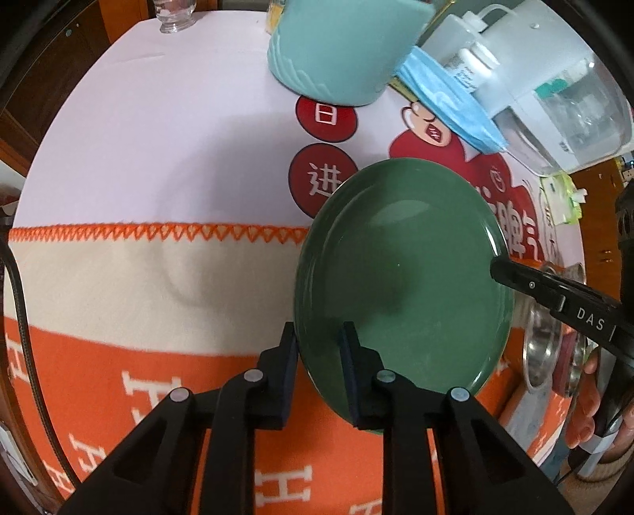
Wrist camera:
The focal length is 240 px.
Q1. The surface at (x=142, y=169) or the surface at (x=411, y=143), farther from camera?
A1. The surface at (x=411, y=143)

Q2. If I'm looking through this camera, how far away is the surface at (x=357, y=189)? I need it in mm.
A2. About 128 mm

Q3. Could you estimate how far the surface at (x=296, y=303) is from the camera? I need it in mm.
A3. About 115 mm

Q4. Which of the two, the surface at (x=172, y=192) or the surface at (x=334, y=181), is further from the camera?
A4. The surface at (x=334, y=181)

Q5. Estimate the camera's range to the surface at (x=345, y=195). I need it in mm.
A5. About 125 mm

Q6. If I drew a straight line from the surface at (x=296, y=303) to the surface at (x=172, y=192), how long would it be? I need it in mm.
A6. About 113 mm

